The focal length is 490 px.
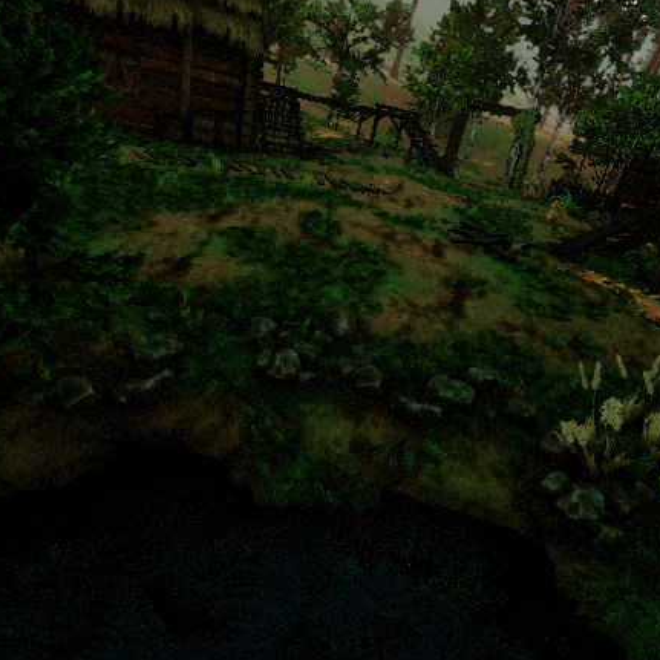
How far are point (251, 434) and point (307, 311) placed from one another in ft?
7.80

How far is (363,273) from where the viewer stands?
8.33 meters

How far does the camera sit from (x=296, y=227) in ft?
31.5

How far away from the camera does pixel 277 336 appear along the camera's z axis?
581 cm

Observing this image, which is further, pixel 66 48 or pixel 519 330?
pixel 519 330

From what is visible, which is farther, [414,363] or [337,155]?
[337,155]

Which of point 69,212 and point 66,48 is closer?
point 69,212

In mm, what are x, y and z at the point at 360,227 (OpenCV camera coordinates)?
(644, -2078, 10089)

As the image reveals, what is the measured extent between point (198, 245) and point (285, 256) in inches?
54.9

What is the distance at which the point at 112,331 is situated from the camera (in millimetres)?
5495

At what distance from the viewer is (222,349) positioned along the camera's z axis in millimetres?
5793

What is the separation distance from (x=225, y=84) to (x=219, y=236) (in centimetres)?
1002

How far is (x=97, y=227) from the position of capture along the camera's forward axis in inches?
315

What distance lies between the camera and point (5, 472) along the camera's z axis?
157 inches

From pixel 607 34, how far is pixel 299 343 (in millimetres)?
32749

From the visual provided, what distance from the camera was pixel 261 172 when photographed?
13.5 metres

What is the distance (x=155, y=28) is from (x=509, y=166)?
24683mm

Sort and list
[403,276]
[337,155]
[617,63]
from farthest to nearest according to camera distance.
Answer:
1. [617,63]
2. [337,155]
3. [403,276]

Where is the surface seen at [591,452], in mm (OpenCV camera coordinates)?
(2416, 1128, 4364)

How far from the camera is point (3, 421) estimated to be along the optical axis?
420 cm

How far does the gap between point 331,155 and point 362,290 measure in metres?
13.5

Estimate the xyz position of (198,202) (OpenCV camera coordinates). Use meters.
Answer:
(-2.55, -2.47, 9.84)

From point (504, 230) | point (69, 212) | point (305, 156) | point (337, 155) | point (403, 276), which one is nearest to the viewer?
point (69, 212)
